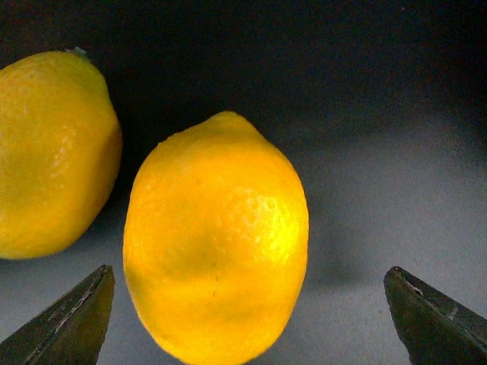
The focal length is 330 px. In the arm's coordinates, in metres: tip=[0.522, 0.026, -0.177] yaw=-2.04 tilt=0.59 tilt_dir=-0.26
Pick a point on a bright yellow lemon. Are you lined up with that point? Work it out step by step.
Bright yellow lemon: pixel (215, 242)
Spot straight below the gripper: (246, 279)
Error right in the image ≈ -0.008 m
Error up in the image ≈ 0.012 m
Image right, in the arm's axes = (cos(yaw), sin(yaw)) = (cos(-2.04), sin(-2.04)) = (-0.452, -0.892)
Image up, in the arm's axes = (-sin(yaw), cos(yaw)) = (0.892, -0.452)
Move = error right × image right + error up × image up = -0.008 × (-0.452, -0.892) + 0.012 × (0.892, -0.452) = (0.014, 0.002) m
New position = tip + move = (0.522, 0.026) + (0.014, 0.002) = (0.536, 0.028) m
Length of the move = √(0.014² + 0.002²) = 0.014 m
Lined up (within 0.02 m)? 0.014 < 0.02, so yes
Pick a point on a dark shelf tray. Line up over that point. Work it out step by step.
Dark shelf tray: pixel (388, 167)
Spot straight below the gripper: (246, 279)
Error right in the image ≈ 0.057 m
Error up in the image ≈ 0.042 m
Image right, in the arm's axes = (cos(yaw), sin(yaw)) = (cos(-2.04), sin(-2.04)) = (-0.452, -0.892)
Image up, in the arm's axes = (-sin(yaw), cos(yaw)) = (0.892, -0.452)
Move = error right × image right + error up × image up = 0.057 × (-0.452, -0.892) + 0.042 × (0.892, -0.452) = (0.012, -0.070) m
New position = tip + move = (0.522, 0.026) + (0.012, -0.070) = (0.534, -0.044) m
Length of the move = √(0.012² + (-0.070)²) = 0.071 m
Lined up to begin with (within 0.02 m)? 0.071 ≥ 0.02, so no
